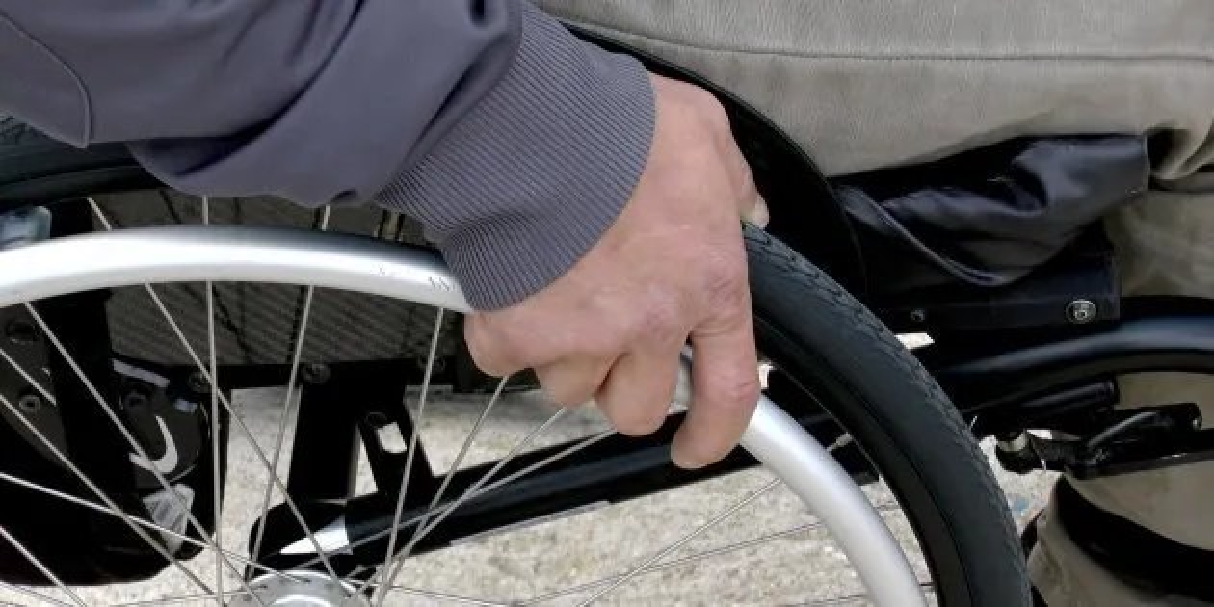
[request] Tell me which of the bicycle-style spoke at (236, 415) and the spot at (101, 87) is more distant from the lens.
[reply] The bicycle-style spoke at (236, 415).
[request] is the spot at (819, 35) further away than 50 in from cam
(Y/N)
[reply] N.
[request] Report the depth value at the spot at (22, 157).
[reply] 94.9 cm.
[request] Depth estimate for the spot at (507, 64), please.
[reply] 88.1 cm.
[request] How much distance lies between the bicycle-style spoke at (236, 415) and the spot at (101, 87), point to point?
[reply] 27.6 cm.
